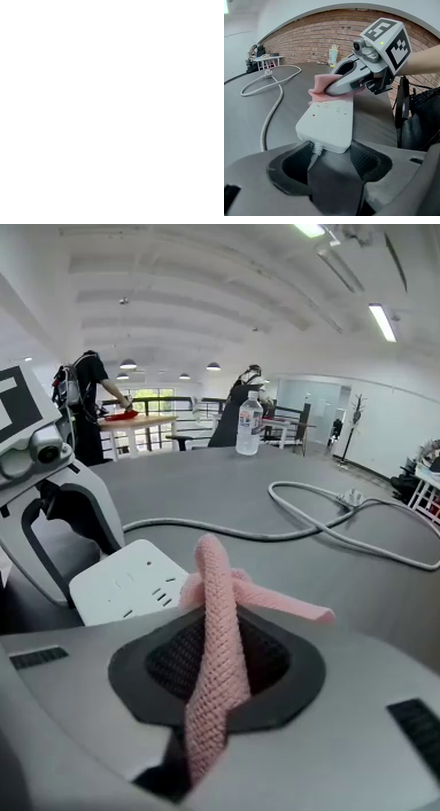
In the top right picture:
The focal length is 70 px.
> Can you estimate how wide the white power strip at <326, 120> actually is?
Something like 8.8 cm.
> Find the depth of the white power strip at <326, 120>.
About 11.5 cm.
